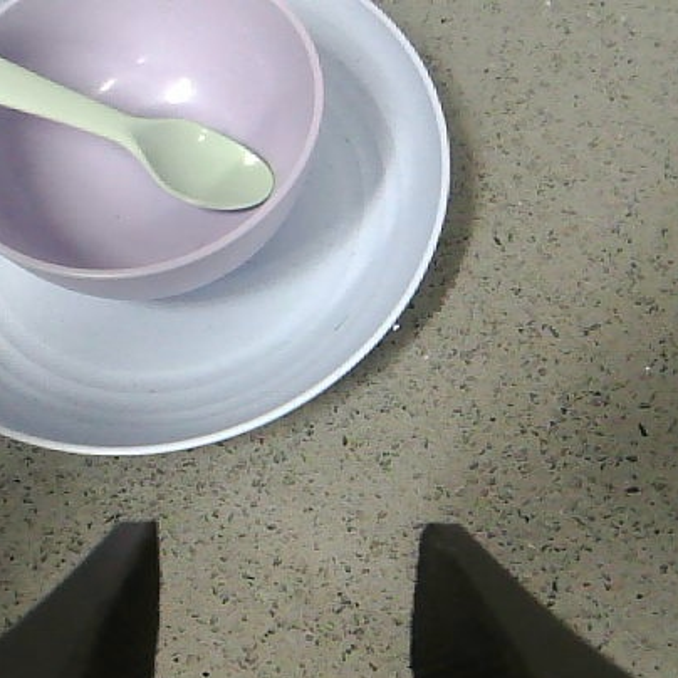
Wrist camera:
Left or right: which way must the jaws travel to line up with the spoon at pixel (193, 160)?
left
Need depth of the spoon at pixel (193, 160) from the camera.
approx. 12.9 inches
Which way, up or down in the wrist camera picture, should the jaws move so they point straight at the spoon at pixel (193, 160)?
up
